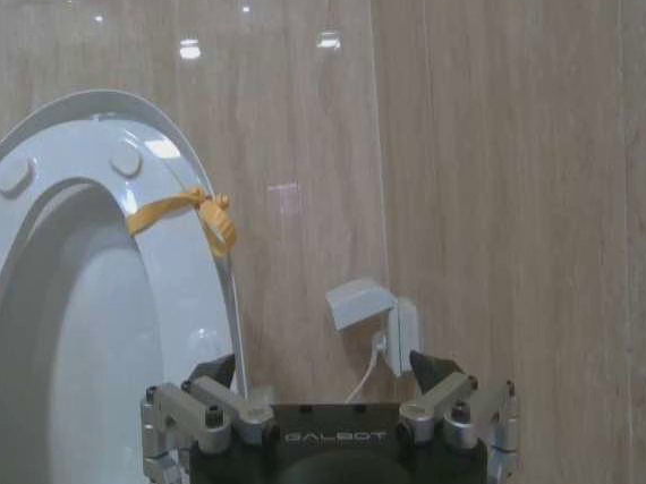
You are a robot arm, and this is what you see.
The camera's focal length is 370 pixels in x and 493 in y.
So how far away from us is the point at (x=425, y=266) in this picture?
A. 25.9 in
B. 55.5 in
A
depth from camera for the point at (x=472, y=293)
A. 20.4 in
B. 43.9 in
A
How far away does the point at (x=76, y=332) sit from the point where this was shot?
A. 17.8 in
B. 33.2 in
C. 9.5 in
A
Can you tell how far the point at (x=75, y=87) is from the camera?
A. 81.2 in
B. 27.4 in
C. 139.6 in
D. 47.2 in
B
